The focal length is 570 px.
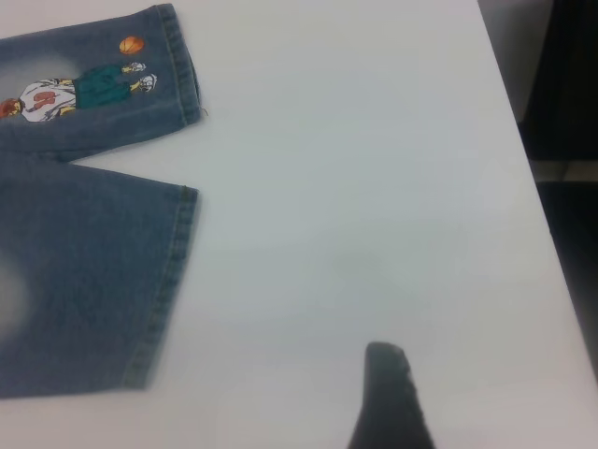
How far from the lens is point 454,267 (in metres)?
0.457

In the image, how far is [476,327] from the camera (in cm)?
42.9

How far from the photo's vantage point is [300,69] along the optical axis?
599 mm

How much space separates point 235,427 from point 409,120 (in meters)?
0.321

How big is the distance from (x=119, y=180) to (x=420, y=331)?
0.308 m

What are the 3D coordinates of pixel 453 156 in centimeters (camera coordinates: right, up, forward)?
(14.5, 6.6, 51.8)

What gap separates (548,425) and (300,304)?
19.3 cm

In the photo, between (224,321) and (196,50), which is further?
(196,50)

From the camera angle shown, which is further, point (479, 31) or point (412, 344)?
point (479, 31)

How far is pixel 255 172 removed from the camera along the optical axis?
53.0cm

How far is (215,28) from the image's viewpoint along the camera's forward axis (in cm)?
65.0

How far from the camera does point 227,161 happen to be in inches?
21.30

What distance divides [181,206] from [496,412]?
307 mm

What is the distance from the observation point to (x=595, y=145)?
3.117 feet

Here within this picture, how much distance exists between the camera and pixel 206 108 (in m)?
0.583

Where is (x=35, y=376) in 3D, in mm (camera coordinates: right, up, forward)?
(-199, -113, 443)

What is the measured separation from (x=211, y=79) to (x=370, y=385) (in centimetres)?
36.3

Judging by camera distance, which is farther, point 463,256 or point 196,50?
point 196,50

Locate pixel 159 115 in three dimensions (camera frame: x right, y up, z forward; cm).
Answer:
(-13.6, 11.6, 57.8)

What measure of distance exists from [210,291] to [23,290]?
0.531 ft

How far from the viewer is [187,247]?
49.2cm
